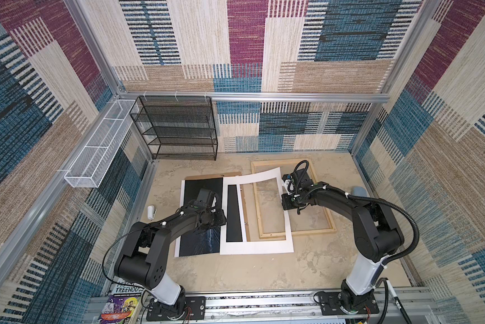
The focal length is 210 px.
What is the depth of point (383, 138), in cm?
101.2
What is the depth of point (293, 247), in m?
0.87
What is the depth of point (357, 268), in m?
0.60
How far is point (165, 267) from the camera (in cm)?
50.0
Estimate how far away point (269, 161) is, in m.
1.20
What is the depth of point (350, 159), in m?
1.22
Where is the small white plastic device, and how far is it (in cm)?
(151, 211), 96.4 cm
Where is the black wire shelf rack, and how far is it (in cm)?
(173, 128), 112.9 cm
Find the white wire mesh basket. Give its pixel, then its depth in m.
(88, 169), 0.714 m
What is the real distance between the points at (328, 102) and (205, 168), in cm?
72.0
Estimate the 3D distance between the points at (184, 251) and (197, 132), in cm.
61.6
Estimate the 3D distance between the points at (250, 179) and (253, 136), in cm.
25.6
